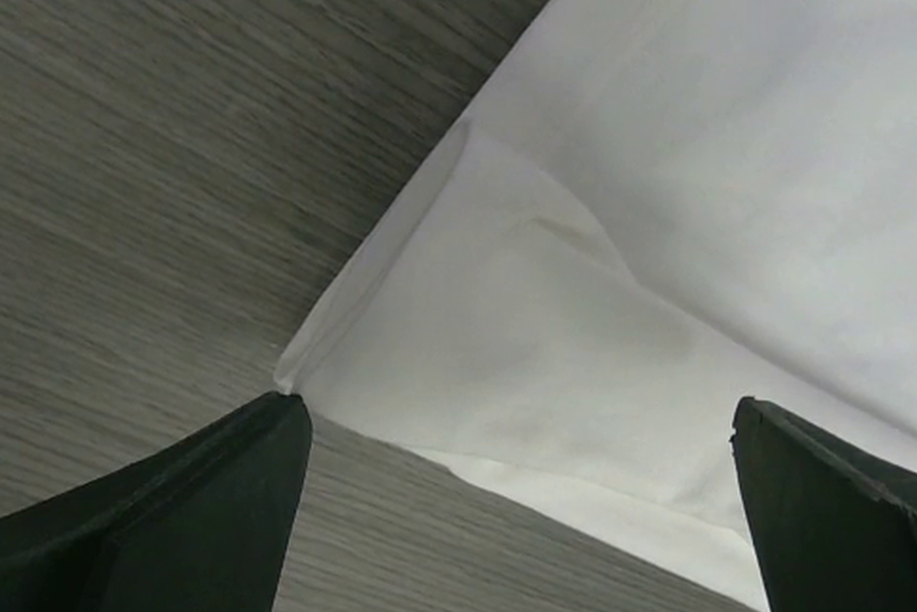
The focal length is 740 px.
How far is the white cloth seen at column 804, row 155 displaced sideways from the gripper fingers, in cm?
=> 6.7 cm to the right.
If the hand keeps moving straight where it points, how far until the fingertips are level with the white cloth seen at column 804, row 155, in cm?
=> 5.8 cm.
